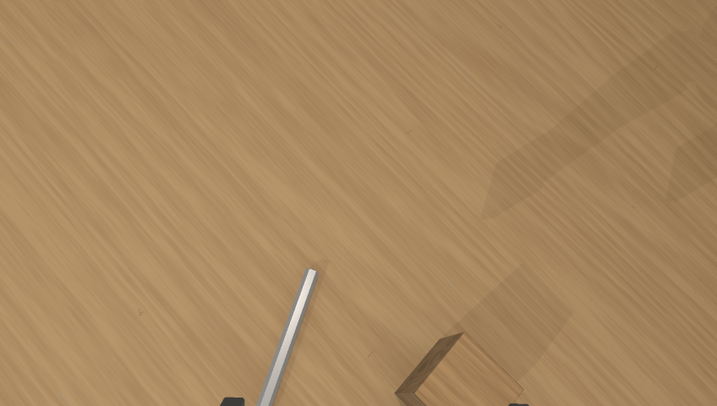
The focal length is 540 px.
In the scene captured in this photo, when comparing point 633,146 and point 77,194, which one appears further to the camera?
point 633,146

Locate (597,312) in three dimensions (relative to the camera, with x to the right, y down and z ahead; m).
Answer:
(0.127, 0.058, 0.286)

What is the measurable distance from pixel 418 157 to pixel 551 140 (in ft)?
0.274

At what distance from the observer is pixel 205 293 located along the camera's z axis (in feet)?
0.826

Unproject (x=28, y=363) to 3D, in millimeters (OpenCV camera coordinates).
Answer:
(-140, 68, 229)

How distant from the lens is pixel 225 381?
241 millimetres

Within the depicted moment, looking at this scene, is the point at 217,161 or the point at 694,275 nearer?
the point at 217,161

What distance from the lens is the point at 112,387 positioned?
0.232 metres

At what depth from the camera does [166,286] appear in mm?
250

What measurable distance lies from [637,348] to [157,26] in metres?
0.309

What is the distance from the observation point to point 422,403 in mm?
225

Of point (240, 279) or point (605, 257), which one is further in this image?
point (605, 257)

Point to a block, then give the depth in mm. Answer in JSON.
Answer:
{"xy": [458, 377], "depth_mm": 226}

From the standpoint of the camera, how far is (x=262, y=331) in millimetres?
251

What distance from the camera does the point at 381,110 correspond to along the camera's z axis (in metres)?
0.302

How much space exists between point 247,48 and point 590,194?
0.211m

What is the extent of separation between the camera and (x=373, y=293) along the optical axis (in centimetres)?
26.7

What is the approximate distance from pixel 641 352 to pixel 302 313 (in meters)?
0.180
